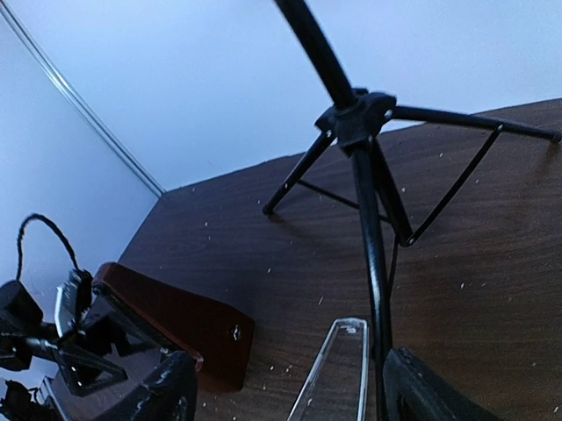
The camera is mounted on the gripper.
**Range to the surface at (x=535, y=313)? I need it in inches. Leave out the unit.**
7.7

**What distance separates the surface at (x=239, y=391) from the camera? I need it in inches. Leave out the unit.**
12.1

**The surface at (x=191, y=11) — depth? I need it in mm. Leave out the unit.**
462

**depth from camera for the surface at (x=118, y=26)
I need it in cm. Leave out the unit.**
52.3

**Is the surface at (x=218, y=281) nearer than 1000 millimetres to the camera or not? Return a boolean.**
True

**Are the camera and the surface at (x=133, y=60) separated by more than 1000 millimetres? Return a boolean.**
False

